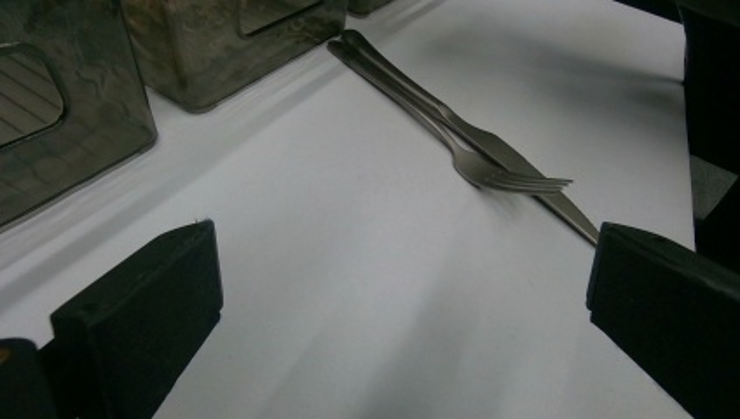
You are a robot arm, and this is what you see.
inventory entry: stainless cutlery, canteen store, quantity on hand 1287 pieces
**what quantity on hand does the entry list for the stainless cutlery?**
1287 pieces

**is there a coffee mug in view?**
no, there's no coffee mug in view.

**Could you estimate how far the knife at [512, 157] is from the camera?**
Maybe 0.222 m.

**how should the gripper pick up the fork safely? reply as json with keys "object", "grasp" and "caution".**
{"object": "fork", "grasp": "pinch it by the handle", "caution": "keep clear of the tines and lift slowly so the item touching it doesn't get dragged along"}

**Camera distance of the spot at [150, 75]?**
Maybe 0.203 m.

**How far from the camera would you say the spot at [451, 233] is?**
0.185 m or so.

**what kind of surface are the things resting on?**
a smooth white tabletop

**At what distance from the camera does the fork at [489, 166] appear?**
Its depth is about 0.215 m.

